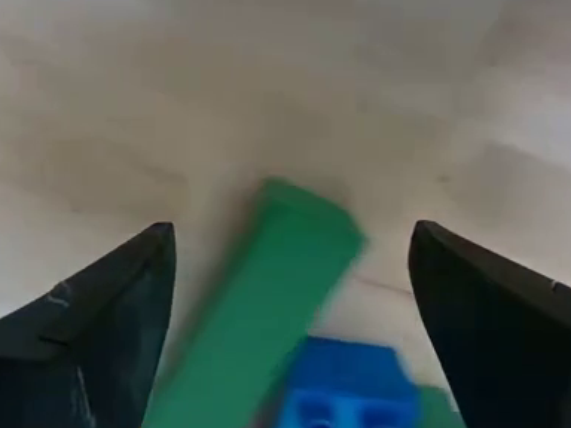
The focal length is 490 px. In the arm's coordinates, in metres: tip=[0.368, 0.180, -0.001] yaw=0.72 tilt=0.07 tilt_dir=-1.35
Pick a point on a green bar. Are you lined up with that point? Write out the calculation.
Green bar: at (268, 294)
Spot straight below the gripper: (303, 243)
Gap right in the image ≈ -0.008 m
Gap up in the image ≈ -0.014 m
Image right, in the arm's axes = (cos(yaw), sin(yaw)) = (cos(0.72), sin(0.72)) = (0.752, 0.659)
Image up, in the arm's axes = (-sin(yaw), cos(yaw)) = (-0.659, 0.752)
Move = gap right * image right + gap up * image up = -0.008 * (0.752, 0.659) + (-0.014) * (-0.659, 0.752) = (0.003, -0.016) m
Goal = tip + move = (0.368, 0.180) + (0.003, -0.016) = (0.371, 0.164) m
Length of the move = sqrt(0.003^2 + (-0.016)^2) = 0.016 m
Lined up (within 0.02 m)? 0.016 < 0.02, so yes
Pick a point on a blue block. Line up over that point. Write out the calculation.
Blue block: at (345, 388)
Spot straight below the gripper: (303, 243)
Gap right in the image ≈ 0.012 m
Gap up in the image ≈ -0.038 m
Image right, in the arm's axes = (cos(yaw), sin(yaw)) = (cos(0.72), sin(0.72)) = (0.752, 0.659)
Image up, in the arm's axes = (-sin(yaw), cos(yaw)) = (-0.659, 0.752)
Move = gap right * image right + gap up * image up = 0.012 * (0.752, 0.659) + (-0.038) * (-0.659, 0.752) = (0.034, -0.021) m
Goal = tip + move = (0.368, 0.180) + (0.034, -0.021) = (0.402, 0.159) m
Length of the move = sqrt(0.034^2 + (-0.021)^2) = 0.040 m
Lined up before moving (within 0.02 m)? 0.040 >= 0.02, so no
